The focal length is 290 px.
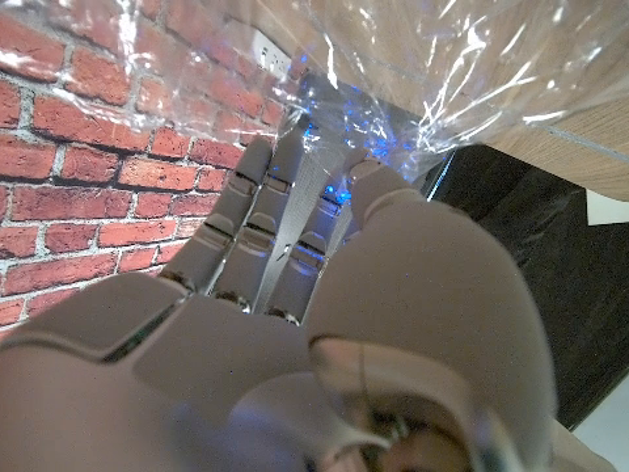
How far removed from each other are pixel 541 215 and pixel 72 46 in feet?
3.756

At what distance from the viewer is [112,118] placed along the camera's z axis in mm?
488

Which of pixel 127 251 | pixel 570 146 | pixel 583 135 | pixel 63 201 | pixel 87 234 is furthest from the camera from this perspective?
pixel 127 251

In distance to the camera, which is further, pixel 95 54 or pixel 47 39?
pixel 95 54

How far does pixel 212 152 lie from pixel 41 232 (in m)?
0.374

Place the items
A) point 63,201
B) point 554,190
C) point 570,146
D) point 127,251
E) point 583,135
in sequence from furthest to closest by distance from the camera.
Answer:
point 554,190 → point 127,251 → point 63,201 → point 570,146 → point 583,135

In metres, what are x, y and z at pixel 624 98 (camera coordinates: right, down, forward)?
(0.224, -0.091, 0.225)

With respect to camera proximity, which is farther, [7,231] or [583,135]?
[7,231]

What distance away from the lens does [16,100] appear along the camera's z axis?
0.374m

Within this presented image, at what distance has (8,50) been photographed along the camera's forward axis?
0.349 meters

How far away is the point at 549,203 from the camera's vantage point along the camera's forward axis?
0.890m

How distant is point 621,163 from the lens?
337 millimetres

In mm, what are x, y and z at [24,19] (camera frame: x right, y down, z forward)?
(-355, -245, 348)

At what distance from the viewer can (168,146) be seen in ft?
1.981

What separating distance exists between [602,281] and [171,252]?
4.591 feet

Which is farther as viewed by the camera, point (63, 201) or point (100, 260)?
point (100, 260)

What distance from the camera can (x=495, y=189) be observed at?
3.451 ft

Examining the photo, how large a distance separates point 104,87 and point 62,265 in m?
0.318

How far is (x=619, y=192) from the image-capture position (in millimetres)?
431

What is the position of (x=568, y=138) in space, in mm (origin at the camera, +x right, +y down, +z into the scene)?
(280, -99, 340)

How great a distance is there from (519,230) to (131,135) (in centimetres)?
105.2

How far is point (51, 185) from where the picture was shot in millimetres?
453

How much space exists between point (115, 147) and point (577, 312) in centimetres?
143.9
